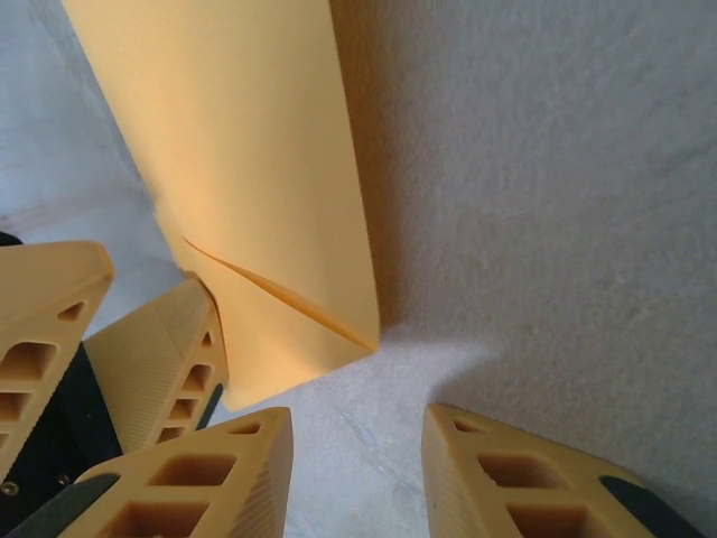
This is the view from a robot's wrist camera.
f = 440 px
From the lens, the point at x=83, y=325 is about 11.1 centimeters away.
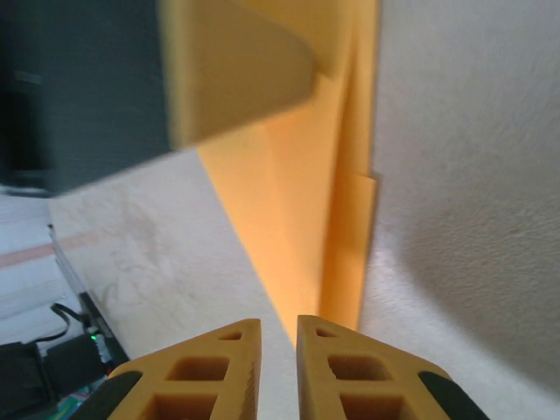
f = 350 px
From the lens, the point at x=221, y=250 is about 17.5 centimeters away.
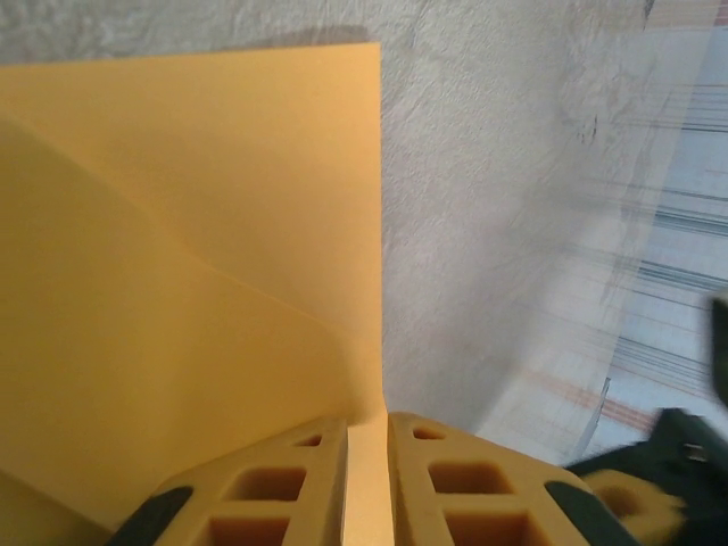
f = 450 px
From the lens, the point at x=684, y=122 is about 49.2 centimeters away.
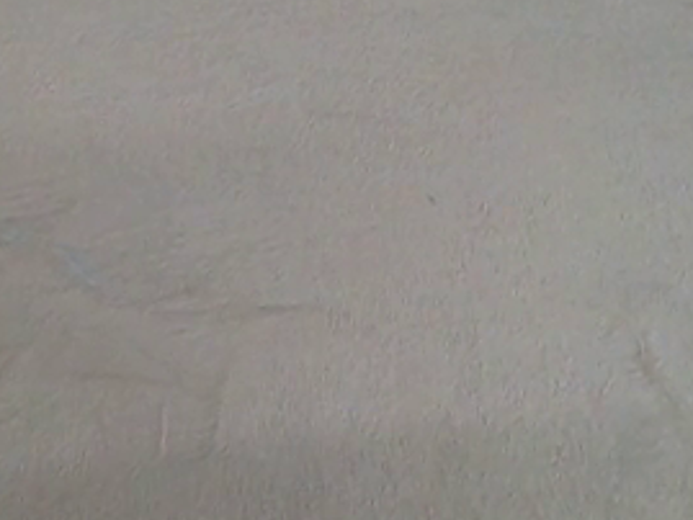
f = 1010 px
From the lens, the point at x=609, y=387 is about 19.7 centimeters away.
